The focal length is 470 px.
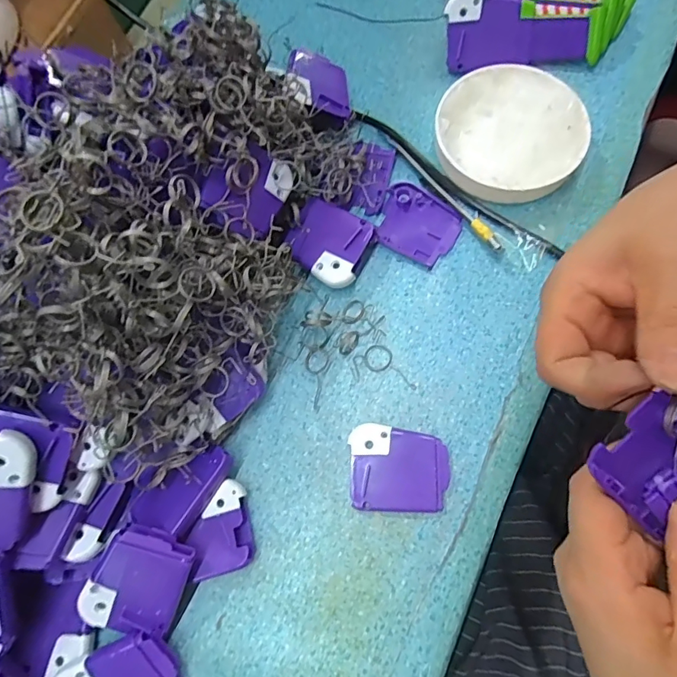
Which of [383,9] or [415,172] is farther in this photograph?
[383,9]

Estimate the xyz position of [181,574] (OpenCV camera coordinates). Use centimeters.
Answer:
(-8.9, 13.4, 26.9)

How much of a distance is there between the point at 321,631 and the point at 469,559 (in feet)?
0.320

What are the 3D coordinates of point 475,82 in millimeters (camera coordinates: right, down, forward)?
(104, -193, 347)

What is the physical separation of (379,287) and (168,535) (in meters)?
0.206

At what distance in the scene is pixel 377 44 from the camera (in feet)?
1.289

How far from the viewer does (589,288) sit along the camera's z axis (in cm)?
19.9

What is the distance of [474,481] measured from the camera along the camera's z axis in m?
0.291

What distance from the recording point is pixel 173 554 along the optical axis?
0.266m

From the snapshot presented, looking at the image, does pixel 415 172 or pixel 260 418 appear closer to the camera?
pixel 260 418

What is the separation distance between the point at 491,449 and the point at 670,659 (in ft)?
0.459

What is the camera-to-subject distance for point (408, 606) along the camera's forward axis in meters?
0.275

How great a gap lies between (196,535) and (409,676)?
14.7cm

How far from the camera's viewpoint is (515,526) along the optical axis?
362 mm

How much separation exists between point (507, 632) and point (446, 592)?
0.309 ft

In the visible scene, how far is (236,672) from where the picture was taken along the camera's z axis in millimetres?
274

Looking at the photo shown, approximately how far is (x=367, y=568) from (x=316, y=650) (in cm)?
5.3

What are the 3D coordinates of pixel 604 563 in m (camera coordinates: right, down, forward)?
(0.102, 0.086, 0.174)

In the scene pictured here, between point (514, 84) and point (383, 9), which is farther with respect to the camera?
point (383, 9)

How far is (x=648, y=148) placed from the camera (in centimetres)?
107.2

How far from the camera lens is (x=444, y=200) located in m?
0.338

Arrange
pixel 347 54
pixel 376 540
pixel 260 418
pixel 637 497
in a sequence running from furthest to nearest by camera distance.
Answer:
pixel 347 54
pixel 260 418
pixel 376 540
pixel 637 497

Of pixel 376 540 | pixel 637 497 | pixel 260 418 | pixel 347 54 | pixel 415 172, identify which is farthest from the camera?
pixel 347 54
